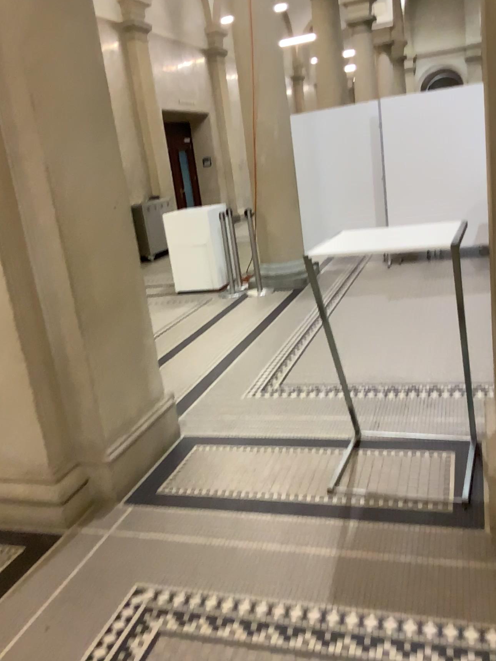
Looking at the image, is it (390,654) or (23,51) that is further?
(23,51)

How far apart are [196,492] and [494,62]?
218 cm

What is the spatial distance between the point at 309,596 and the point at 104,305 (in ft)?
5.31

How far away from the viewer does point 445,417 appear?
3.35m

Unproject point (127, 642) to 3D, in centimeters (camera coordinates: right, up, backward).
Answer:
(-40, -104, -207)

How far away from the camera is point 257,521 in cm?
266

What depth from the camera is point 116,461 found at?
301 cm

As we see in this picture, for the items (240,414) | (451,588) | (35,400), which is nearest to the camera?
(451,588)

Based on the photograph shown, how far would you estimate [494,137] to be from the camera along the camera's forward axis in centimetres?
200

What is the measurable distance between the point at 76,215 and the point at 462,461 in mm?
2111

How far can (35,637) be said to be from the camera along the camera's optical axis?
2.15 meters

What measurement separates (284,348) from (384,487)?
2.18 meters

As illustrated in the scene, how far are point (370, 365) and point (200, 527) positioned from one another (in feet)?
6.58

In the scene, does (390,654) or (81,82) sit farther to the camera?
(81,82)

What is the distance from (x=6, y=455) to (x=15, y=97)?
161cm

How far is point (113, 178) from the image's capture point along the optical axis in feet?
10.2

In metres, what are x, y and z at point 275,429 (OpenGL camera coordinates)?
(0.15, -0.56, -3.53)

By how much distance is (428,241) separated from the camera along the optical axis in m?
2.49

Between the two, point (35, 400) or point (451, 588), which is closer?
point (451, 588)

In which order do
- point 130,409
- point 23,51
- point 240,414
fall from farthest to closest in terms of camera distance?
point 240,414
point 130,409
point 23,51

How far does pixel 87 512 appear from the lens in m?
2.88

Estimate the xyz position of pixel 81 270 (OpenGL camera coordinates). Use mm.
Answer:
(-770, 278, -2832)

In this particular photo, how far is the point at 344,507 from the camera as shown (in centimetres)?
267
